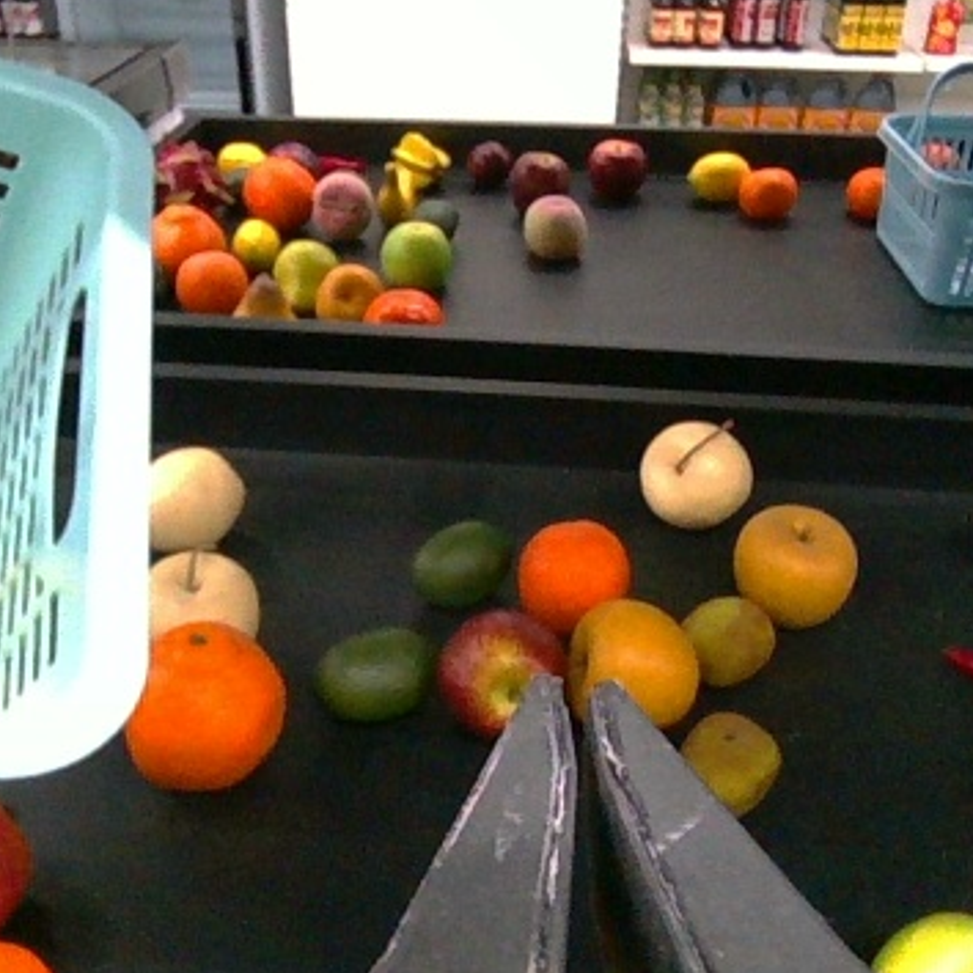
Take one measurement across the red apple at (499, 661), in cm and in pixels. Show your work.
Physical span ≈ 7.8 cm
Opposite edges: (449, 708), (540, 624)
Apparent span = sqrt((540 - 449)^2 + (708 - 624)^2) = 124 px
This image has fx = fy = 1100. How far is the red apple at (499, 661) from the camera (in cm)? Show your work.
Distance from the camera = focal length * physical span / apparent span = 1100 * 7.8 / 124 = 69.2 cm
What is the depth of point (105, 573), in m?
0.33
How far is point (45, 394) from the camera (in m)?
0.43
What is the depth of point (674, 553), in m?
0.88
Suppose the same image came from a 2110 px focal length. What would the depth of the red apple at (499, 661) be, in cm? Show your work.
Distance from the camera = focal length * physical span / apparent span = 2110 * 7.8 / 124 = 132.7 cm
